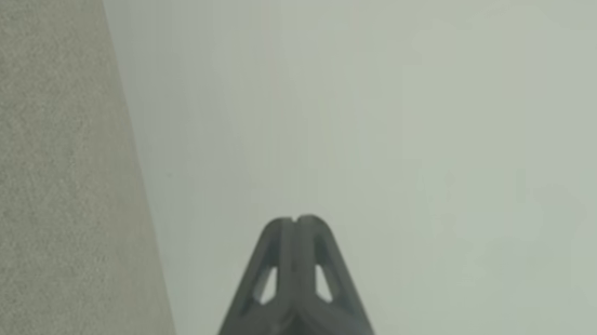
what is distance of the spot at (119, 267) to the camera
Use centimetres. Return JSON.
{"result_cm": 33.7}
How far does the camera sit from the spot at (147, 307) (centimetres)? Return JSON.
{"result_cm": 38.4}
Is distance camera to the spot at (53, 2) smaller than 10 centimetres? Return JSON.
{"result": false}
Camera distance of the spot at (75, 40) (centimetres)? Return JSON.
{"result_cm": 28.7}
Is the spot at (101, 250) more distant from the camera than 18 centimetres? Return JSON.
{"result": true}
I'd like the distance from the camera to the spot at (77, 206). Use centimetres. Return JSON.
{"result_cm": 28.3}
